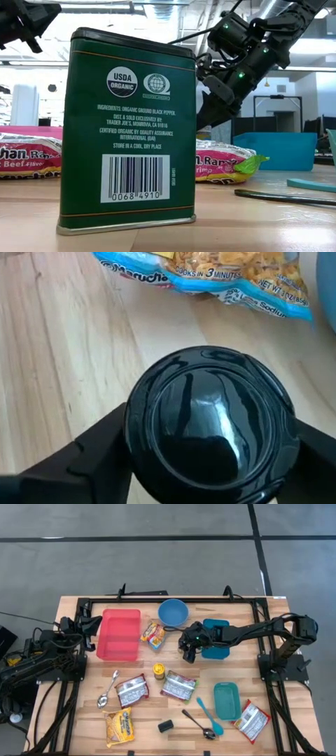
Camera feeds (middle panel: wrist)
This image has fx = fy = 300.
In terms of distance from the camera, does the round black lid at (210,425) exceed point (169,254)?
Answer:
no
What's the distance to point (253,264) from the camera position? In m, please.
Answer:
about 0.168 metres
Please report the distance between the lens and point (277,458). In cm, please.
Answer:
about 7.1 centimetres
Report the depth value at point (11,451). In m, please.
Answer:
about 0.176 metres
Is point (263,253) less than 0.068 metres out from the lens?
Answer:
no
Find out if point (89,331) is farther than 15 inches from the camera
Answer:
no
